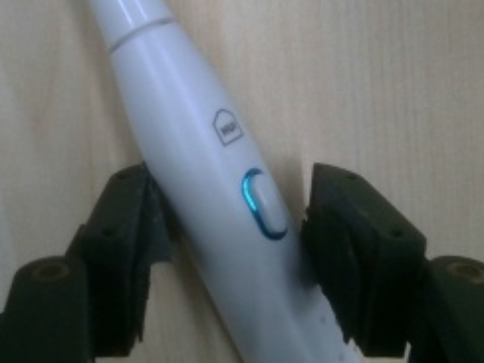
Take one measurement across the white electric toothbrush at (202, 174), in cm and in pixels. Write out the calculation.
True size: about 2.1 cm
Opposite edges: (165, 193), (256, 149)
Size in pixels = sqrt((256 - 165)^2 + (193 - 149)^2) = 101 px
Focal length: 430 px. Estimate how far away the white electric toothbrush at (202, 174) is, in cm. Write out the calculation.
Distance = focal length * true size / size in pixels = 430 * 2.1 / 101 = 8.9 cm
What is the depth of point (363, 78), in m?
0.119
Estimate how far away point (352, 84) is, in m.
0.119
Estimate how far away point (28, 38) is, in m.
0.108
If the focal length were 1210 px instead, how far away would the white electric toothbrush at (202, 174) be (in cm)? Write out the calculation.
Distance = focal length * true size / size in pixels = 1210 * 2.1 / 101 = 25.2 cm
